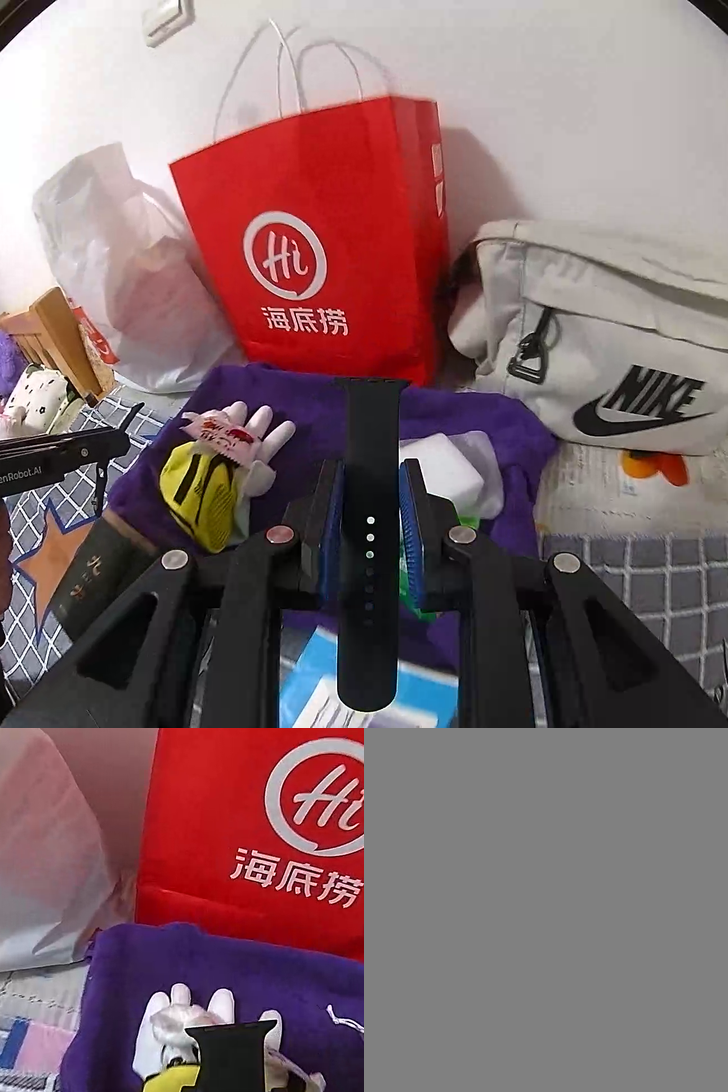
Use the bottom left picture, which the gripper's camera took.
Weighing the purple towel @ 115,994 against the spot at 346,746 for camera distance, the nearer is the spot at 346,746.
Weighing the spot at 176,1015 against the spot at 15,746 for camera distance, the nearer is the spot at 15,746.
Relative to the camera, the red paper bag @ 301,789 sits at a depth of 9 in.
The camera's distance to the white glove @ 177,1006 comes out to 9 in.
The direct distance between the white glove @ 177,1006 and the red paper bag @ 301,789 works out to 6 in.
